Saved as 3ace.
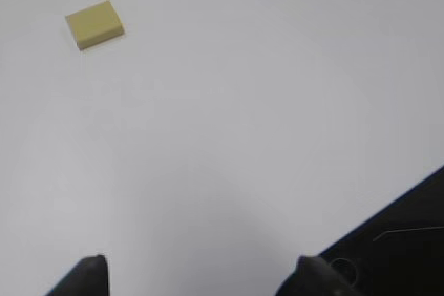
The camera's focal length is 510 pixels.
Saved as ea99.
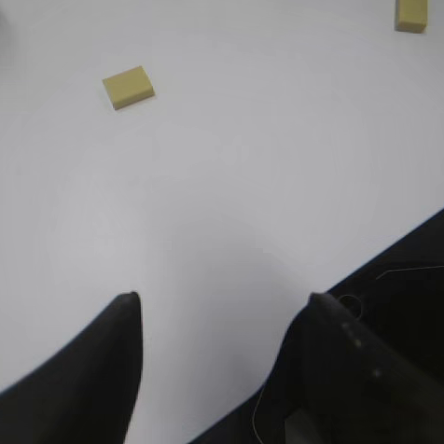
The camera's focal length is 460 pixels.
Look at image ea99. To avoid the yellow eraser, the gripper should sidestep right.
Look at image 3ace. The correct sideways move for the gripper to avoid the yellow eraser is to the right.
